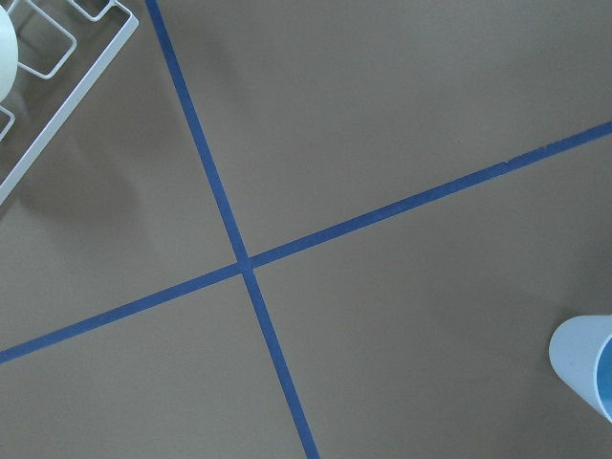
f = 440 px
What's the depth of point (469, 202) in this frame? Somewhere near 368 mm.
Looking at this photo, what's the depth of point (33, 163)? I'd estimate 397 mm.
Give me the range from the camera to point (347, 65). 383 mm.
